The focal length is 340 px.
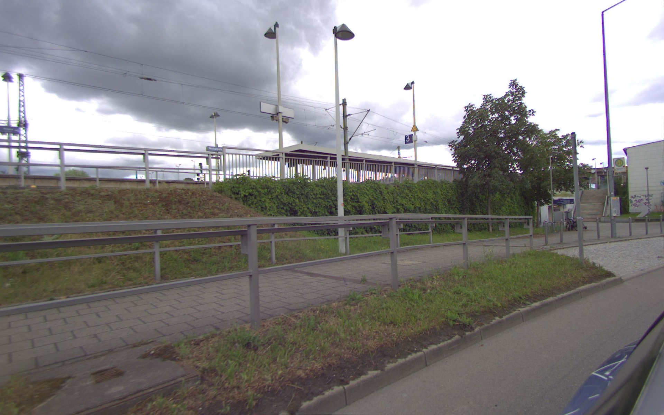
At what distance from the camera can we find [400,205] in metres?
16.2

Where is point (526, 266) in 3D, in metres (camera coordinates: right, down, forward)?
(4.10, 1.24, 7.07)

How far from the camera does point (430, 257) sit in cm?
869

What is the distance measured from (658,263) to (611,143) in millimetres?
9233

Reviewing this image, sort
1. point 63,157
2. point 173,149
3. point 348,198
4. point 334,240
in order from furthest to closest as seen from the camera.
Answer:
1. point 348,198
2. point 334,240
3. point 173,149
4. point 63,157

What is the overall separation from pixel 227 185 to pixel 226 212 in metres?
1.54

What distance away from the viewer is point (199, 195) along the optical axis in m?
9.11

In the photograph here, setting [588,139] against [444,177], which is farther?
[588,139]

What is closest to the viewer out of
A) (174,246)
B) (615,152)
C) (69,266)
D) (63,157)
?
(69,266)

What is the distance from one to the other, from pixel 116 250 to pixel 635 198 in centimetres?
6049

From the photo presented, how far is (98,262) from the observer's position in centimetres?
590

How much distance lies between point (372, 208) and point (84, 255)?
11002 mm

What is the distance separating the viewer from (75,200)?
724 cm

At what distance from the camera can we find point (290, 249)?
8459mm

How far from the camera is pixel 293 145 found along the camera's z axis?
105ft

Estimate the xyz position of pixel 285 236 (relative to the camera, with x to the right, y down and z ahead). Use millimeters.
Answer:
(-1129, 841, 9147)

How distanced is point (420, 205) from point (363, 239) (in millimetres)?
6018

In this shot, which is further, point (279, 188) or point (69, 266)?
point (279, 188)

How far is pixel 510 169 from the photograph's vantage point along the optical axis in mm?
21556

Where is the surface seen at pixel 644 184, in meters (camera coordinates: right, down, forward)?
(42.08, -2.43, 45.62)

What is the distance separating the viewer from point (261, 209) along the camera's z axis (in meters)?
10.6

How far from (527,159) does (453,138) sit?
4.91 meters

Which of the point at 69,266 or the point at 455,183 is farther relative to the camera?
the point at 455,183
